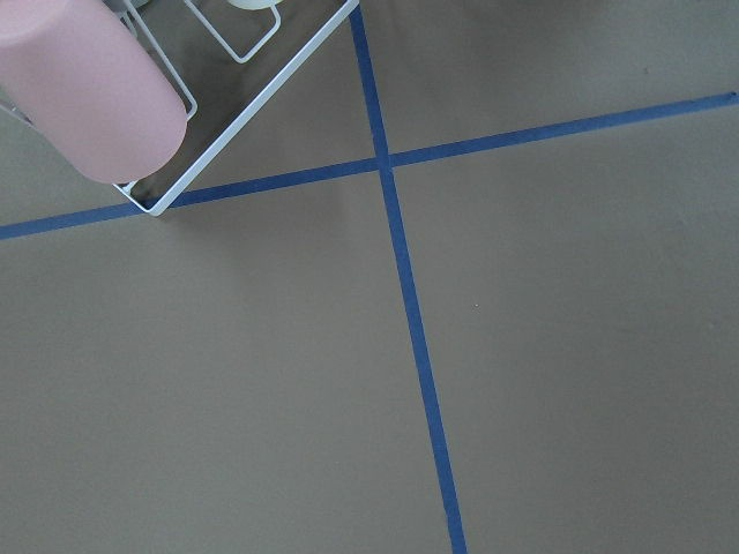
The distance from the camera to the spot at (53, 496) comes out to 375 millimeters.
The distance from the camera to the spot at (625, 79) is 402 millimeters.
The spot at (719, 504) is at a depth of 370 millimeters.
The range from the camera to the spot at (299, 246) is 392 millimeters.
